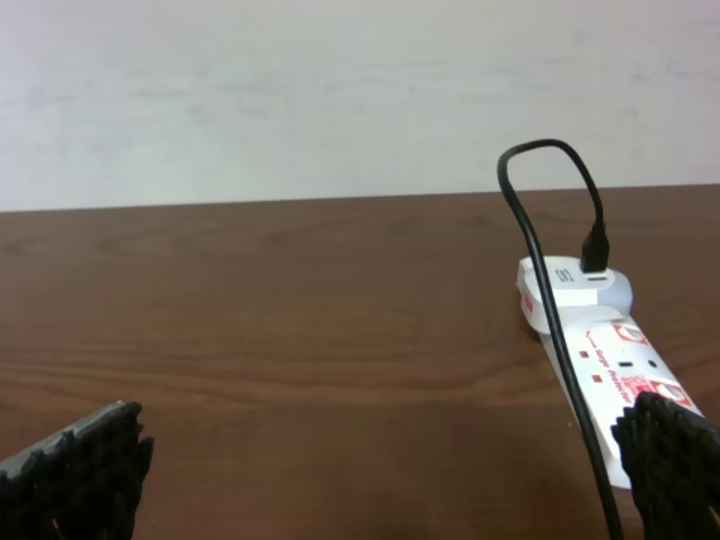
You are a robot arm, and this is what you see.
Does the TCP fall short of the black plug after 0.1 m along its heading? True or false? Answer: true
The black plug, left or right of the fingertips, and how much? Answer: Estimate: 0.152 m to the right.
